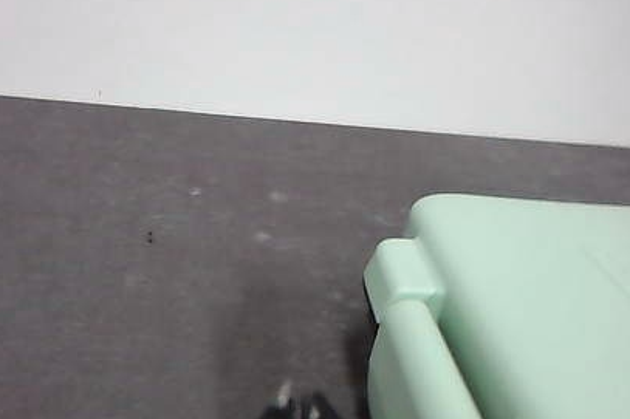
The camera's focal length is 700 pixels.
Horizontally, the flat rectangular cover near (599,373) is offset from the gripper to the right.
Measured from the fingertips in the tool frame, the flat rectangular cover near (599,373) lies 0.099 m right, 0.049 m down and 0.090 m forward.
